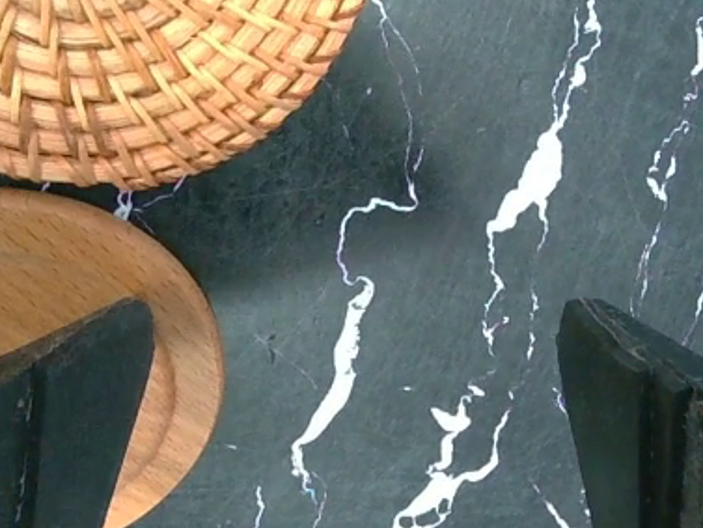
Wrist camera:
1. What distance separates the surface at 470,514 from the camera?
0.22 m
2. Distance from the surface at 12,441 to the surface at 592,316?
0.09 m
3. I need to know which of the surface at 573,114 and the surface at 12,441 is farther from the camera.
the surface at 573,114
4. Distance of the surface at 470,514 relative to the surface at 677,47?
0.14 m
